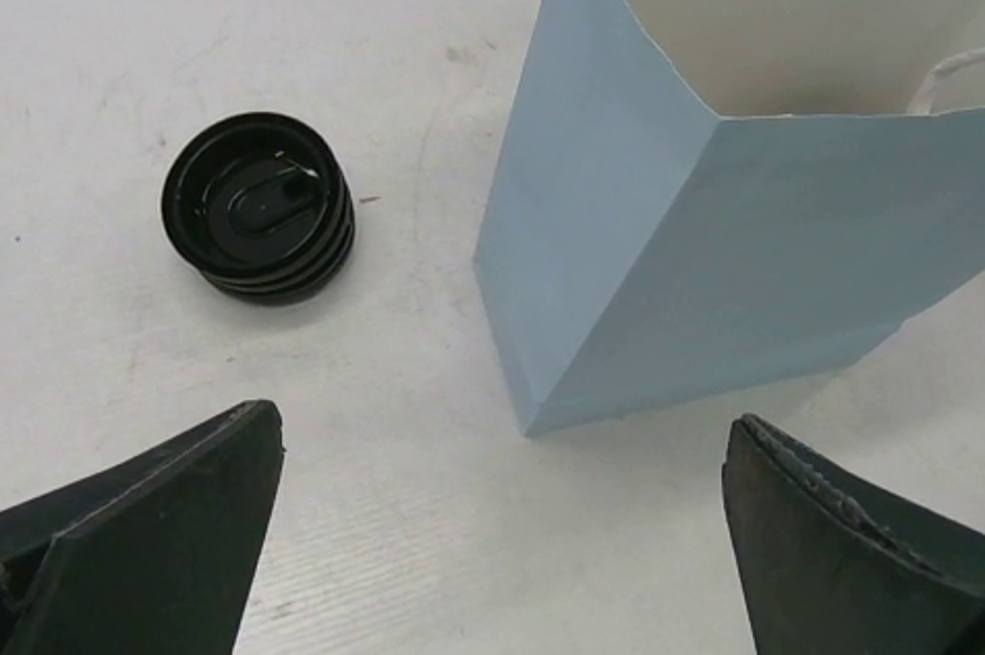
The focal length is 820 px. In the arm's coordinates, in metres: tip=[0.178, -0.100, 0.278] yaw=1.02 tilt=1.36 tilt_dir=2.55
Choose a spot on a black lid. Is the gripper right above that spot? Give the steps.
Black lid: pixel (256, 197)
Where the gripper would land: (418, 620)
Gap right in the picture ~ -0.100 m
Gap up in the picture ~ 0.195 m
Picture right, in the arm's axes = (cos(yaw), sin(yaw)) = (cos(1.02), sin(1.02)) = (0.523, 0.852)
Picture up, in the arm's axes = (-sin(yaw), cos(yaw)) = (-0.852, 0.523)
Move = gap right * picture right + gap up * picture up = -0.100 * (0.523, 0.852) + 0.195 * (-0.852, 0.523) = (-0.218, 0.017) m
Goal = tip + move = (0.178, -0.100) + (-0.218, 0.017) = (-0.040, -0.083) m
Distance to move = sqrt((-0.218)**2 + 0.017**2) = 0.219 m
Lined up (within 0.02 m)? 0.219 >= 0.02, so no
